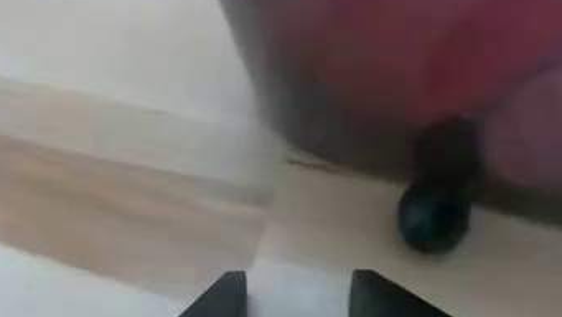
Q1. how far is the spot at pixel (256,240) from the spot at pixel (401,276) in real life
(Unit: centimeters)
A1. about 3 centimeters

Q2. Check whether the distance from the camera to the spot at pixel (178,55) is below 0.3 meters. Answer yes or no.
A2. yes

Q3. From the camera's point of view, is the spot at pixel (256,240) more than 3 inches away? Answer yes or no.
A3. yes

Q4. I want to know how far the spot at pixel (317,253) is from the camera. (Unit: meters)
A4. about 0.12 meters

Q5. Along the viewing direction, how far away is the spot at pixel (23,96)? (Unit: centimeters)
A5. about 14 centimeters

